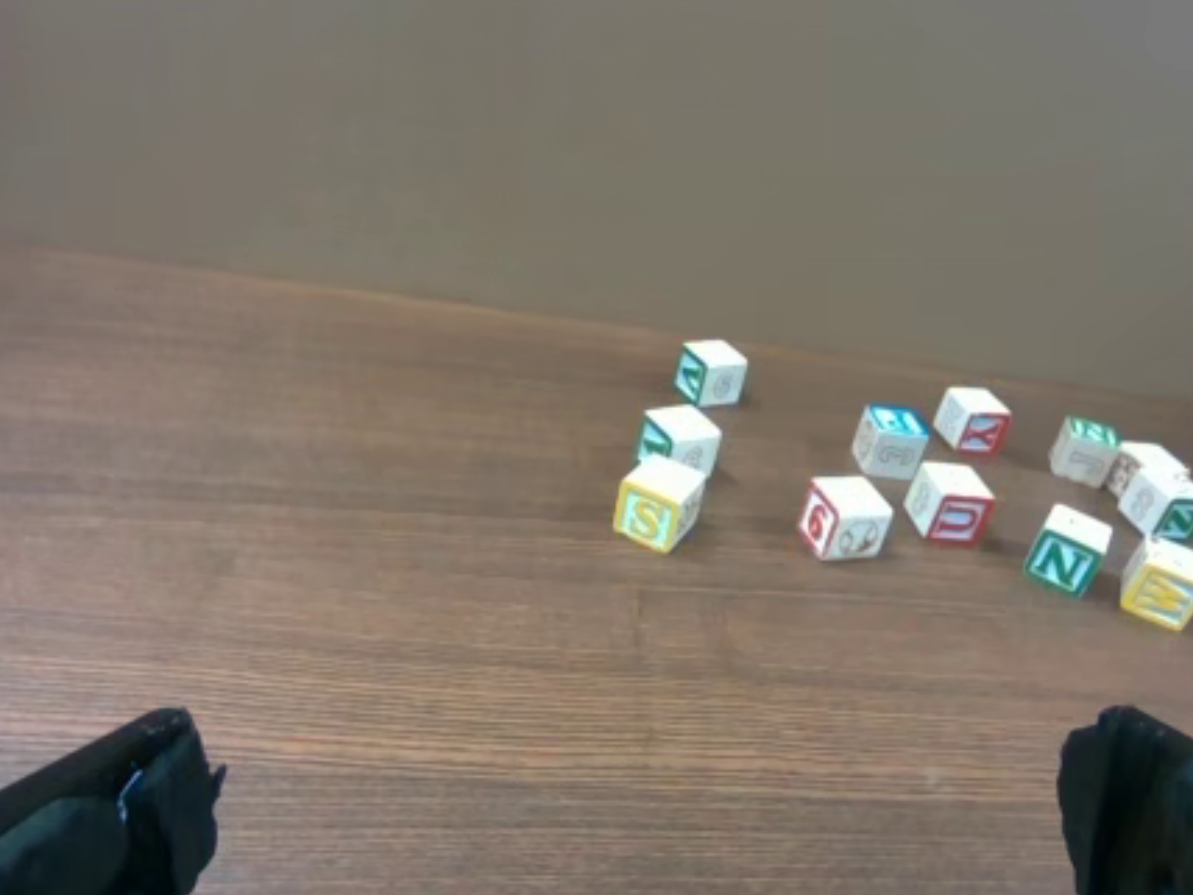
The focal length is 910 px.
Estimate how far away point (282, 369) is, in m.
0.486
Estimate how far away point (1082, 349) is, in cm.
68.0
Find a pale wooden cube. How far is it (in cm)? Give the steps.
Location: (845, 519)
Edge pixels: (801, 518), (890, 518)
Apparent size = 890 - 801 = 89 px
Real size ≈ 4.1 cm
Depth = focal length · real size / apparent size = 910 · 4.1 / 89 = 41.9 cm
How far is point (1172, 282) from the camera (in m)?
0.657
